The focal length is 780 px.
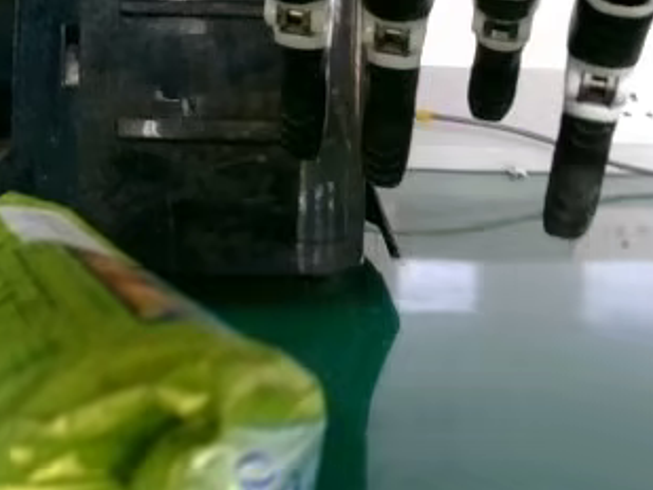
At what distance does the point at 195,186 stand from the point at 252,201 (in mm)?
21

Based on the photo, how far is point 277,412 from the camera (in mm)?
103

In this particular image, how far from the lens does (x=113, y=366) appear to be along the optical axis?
9.1 centimetres

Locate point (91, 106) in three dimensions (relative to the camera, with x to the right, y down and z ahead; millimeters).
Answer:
(-87, -48, 275)

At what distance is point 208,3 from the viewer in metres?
0.266

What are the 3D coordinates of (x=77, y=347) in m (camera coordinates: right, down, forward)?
(-0.032, 0.014, 0.098)

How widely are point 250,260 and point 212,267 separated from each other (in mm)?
14

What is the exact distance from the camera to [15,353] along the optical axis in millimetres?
102

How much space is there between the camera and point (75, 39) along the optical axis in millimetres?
292

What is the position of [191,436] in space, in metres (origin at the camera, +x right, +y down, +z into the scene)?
(-0.015, 0.021, 0.085)

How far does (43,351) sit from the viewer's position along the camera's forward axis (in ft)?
0.327

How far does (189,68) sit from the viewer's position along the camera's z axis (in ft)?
0.890

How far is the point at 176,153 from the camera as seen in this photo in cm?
27.8

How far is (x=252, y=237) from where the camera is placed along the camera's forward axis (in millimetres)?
283
